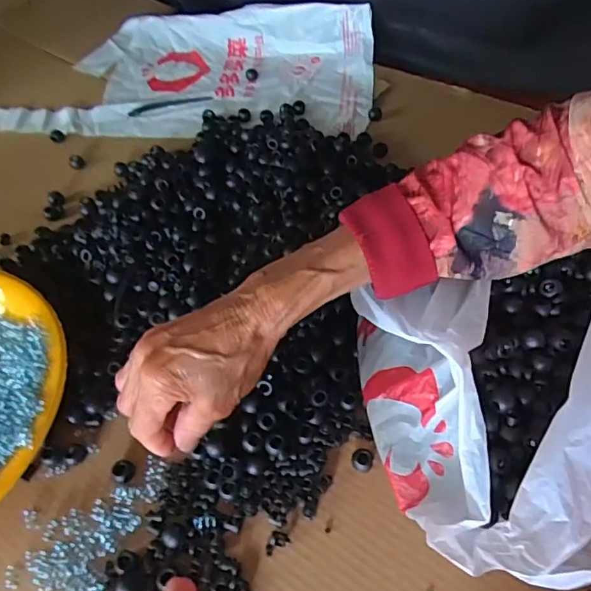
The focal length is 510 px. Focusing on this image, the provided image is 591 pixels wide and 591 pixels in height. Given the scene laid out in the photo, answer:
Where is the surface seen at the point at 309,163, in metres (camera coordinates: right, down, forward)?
(0.014, -0.131, 0.512)

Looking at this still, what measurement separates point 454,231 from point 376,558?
0.211 m

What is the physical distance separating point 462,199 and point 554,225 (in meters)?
0.071

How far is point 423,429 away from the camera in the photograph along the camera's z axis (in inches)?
11.87

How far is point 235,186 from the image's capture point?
1.680ft

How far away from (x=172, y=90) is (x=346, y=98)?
221 mm

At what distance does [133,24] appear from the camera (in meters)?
0.741

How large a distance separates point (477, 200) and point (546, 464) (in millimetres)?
151

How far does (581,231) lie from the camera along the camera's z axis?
13.23 inches

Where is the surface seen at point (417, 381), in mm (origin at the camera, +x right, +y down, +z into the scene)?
(73, 52, 307)

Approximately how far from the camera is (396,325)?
1.051ft

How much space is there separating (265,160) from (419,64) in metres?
0.292

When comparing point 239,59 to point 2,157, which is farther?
point 239,59

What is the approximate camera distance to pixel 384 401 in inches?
12.64

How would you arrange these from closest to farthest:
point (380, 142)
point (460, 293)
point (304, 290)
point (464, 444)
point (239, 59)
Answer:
point (464, 444)
point (304, 290)
point (460, 293)
point (380, 142)
point (239, 59)

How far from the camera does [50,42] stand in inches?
37.13

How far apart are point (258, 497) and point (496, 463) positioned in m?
0.154

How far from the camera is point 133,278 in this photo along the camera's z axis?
17.35 inches

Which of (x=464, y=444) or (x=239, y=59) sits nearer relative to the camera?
(x=464, y=444)

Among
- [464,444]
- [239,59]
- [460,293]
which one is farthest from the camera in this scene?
[239,59]

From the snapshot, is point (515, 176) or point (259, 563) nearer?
point (515, 176)

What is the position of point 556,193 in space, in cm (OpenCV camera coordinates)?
(15.1, -5.9, 29.7)

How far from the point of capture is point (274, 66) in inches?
26.44
